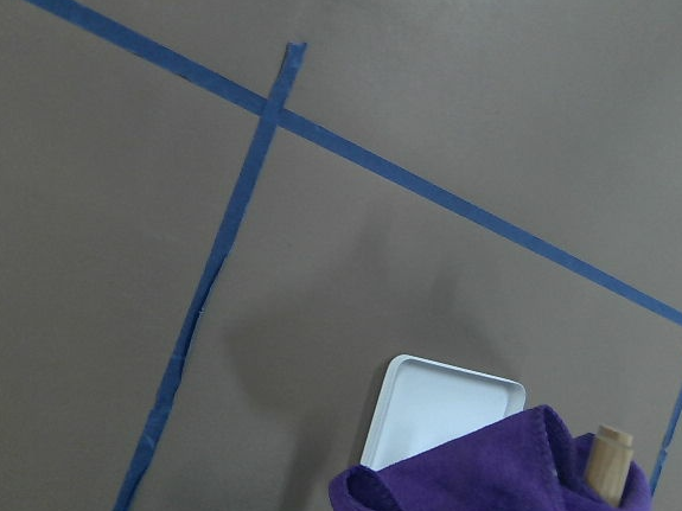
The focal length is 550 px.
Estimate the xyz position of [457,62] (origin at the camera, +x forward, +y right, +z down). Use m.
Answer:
(0.336, 0.070, -0.117)

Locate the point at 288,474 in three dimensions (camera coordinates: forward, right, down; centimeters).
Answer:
(31.2, -3.0, 12.5)

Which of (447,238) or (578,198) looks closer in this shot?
(447,238)

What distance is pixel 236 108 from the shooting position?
0.926ft

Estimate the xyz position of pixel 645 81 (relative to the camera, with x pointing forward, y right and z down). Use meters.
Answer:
(0.405, 0.222, -0.127)

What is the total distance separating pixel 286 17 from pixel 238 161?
0.262 ft

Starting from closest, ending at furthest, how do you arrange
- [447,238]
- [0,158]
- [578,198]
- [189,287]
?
[0,158]
[189,287]
[447,238]
[578,198]

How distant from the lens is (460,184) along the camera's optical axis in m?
0.345

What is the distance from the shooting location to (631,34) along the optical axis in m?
0.395

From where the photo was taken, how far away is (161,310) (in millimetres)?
275

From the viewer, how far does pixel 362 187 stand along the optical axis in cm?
31.6

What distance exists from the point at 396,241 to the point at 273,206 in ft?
0.260

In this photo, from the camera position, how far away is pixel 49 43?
0.803 ft

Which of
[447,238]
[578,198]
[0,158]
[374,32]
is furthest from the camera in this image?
[578,198]

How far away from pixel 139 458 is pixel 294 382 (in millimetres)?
89

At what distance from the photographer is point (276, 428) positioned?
30.7 centimetres

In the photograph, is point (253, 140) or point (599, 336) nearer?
point (253, 140)

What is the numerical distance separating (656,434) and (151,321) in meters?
0.407

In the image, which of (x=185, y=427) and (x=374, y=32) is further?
(x=374, y=32)

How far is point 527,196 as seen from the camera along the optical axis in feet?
1.207

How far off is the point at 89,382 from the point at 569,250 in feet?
1.034

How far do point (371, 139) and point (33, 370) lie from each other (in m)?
0.210

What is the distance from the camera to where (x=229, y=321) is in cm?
29.1
